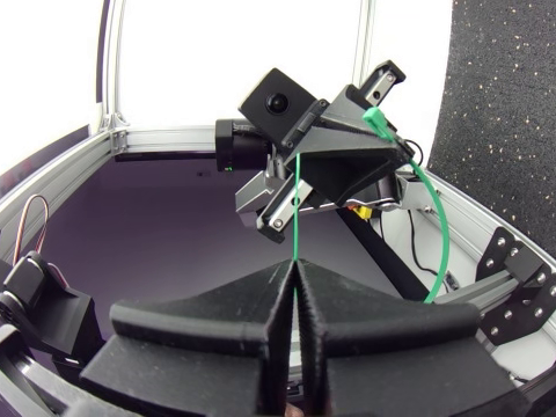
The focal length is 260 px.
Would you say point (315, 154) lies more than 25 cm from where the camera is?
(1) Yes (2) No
2
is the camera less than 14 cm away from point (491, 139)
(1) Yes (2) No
2
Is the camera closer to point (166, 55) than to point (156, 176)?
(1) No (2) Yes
2
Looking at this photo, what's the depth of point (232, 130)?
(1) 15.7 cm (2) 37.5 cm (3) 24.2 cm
3
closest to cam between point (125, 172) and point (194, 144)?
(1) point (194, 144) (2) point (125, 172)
1
